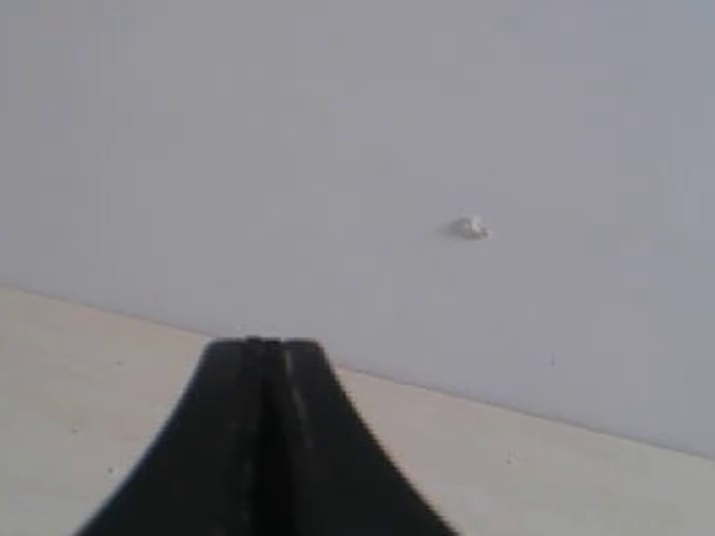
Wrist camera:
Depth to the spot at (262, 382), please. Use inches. 4.1 in
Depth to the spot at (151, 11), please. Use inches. 23.6 in
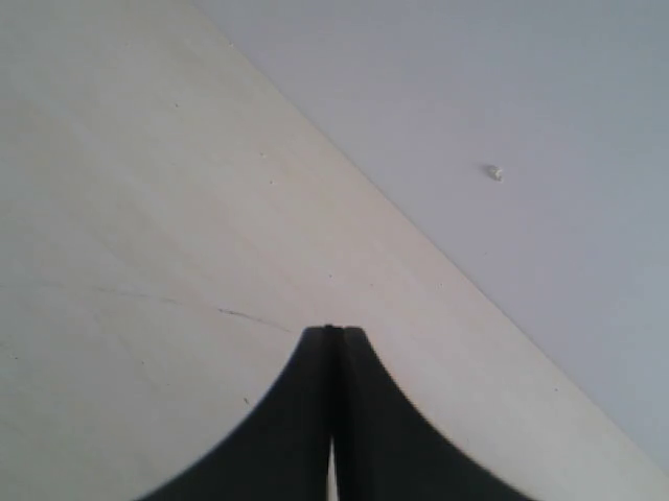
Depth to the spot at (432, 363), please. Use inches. 19.8 in
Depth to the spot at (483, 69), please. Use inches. 22.2 in
